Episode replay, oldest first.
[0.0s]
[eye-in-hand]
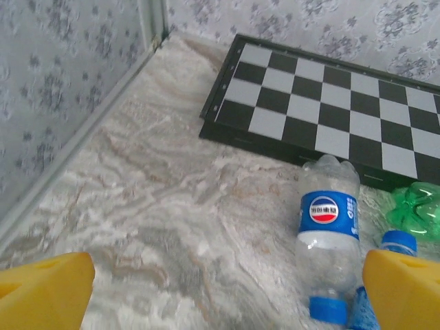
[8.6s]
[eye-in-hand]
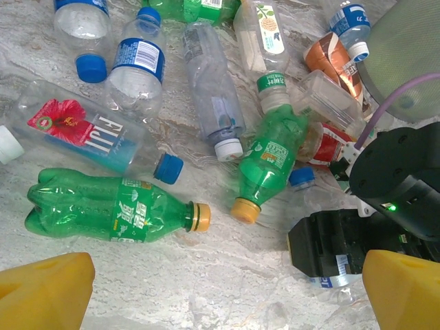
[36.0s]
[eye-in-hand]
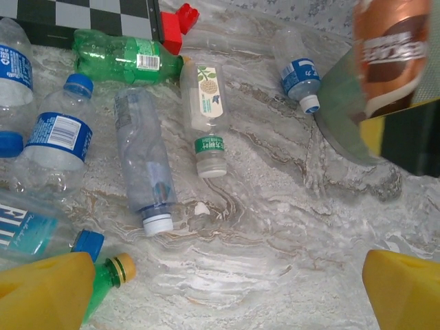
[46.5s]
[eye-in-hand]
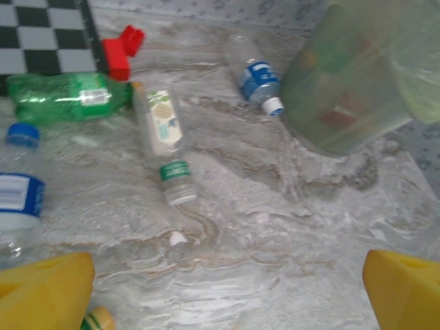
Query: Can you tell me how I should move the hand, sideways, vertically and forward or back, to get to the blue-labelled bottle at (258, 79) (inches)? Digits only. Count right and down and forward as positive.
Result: 2.1, -0.2, 16.2
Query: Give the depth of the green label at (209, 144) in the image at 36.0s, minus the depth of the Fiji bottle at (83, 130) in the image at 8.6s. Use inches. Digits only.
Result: 4.3
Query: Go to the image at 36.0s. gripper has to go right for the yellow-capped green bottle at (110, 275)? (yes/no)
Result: no
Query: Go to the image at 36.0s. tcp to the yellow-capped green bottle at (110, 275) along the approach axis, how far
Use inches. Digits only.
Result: 4.9
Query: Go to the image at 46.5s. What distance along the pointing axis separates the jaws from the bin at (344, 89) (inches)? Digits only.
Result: 13.1
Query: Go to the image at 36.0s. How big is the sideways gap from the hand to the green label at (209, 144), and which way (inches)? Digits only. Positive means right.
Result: -0.9
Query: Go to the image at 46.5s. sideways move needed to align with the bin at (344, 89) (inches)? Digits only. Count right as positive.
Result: 6.7
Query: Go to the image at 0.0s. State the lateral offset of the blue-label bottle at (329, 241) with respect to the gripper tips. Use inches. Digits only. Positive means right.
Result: 3.6
